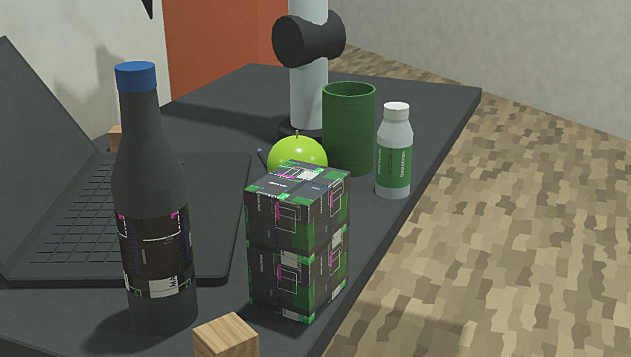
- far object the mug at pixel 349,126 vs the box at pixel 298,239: The mug.
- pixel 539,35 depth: 3.331 m.
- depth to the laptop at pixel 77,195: 0.790 m.
